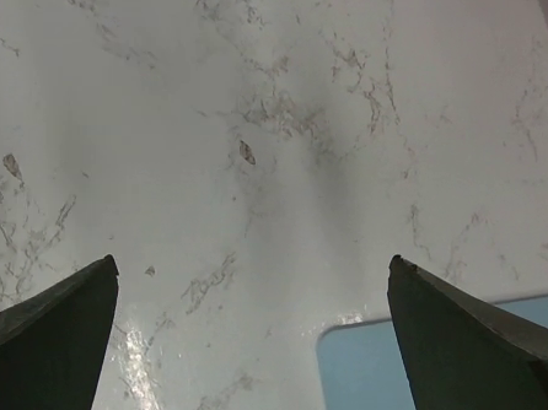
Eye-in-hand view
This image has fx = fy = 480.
<question>is the camera less than 11 centimetres away from the spot at (423, 211)</question>
<answer>nope</answer>
<question>Estimate the distance from the camera to the spot at (151, 158). Use a full sentence.</question>
<answer>The z-distance from the camera to the spot at (151, 158) is 25.4 centimetres.</answer>
<question>Estimate the camera's range to the spot at (223, 257). Use a full sentence.</question>
<answer>The distance between the lens and the spot at (223, 257) is 25.2 centimetres.</answer>
<question>Could you estimate how far the spot at (291, 247) is from the camera? Use a full sentence.</question>
<answer>The range from the camera to the spot at (291, 247) is 25.2 centimetres.</answer>
<question>From the spot at (423, 211), how far is the spot at (284, 312)? Use a full sentence.</question>
<answer>Measured point to point, the spot at (423, 211) and the spot at (284, 312) are 8.9 centimetres apart.</answer>
<question>How far is the spot at (284, 312) from where the picture was taken? Use a full sentence.</question>
<answer>Along the camera's viewing axis, the spot at (284, 312) is 25.1 centimetres out.</answer>
<question>What's the depth of the spot at (344, 57) in this frame? Use a full sentence.</question>
<answer>The spot at (344, 57) lies at roughly 25.2 centimetres from the camera.</answer>
